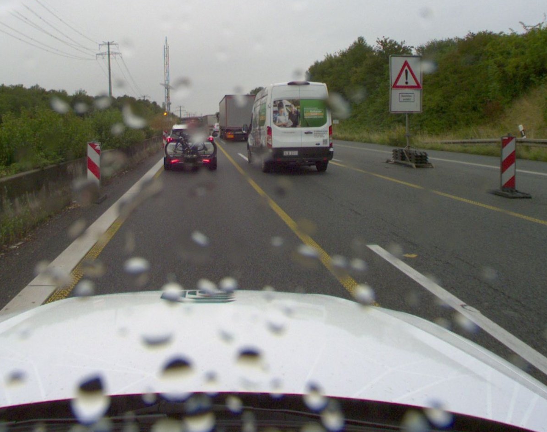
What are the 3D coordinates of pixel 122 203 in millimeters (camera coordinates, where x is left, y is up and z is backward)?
(2952, 201, -8430)

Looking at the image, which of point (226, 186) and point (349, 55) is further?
point (349, 55)

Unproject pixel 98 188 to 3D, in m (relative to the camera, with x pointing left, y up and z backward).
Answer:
(3.61, 0.50, -8.78)

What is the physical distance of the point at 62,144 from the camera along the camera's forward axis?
8.35 meters

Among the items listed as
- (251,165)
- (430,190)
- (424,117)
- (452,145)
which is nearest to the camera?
(430,190)

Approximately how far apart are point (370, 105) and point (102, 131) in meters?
38.6

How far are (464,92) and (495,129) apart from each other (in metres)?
4.74

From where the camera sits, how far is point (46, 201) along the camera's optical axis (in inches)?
278

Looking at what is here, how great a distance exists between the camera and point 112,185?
10.8 metres

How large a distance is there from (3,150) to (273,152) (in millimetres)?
7512

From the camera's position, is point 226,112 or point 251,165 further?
point 226,112

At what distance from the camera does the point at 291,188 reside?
1075 cm

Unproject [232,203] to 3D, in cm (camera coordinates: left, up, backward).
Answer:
(82, 23, -862)

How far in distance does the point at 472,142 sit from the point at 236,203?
59.8 feet

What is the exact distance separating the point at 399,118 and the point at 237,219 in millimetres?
33152

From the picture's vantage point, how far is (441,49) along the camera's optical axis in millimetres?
43686

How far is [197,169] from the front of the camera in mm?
14877

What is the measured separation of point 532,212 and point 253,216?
4.58 meters

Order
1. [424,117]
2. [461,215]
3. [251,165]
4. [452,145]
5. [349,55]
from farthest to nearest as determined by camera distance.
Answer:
[349,55] > [424,117] > [452,145] > [251,165] > [461,215]

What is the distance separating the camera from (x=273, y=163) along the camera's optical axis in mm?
13595

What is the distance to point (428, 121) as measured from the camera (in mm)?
33905

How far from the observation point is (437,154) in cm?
2121

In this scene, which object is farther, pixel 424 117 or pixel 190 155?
pixel 424 117
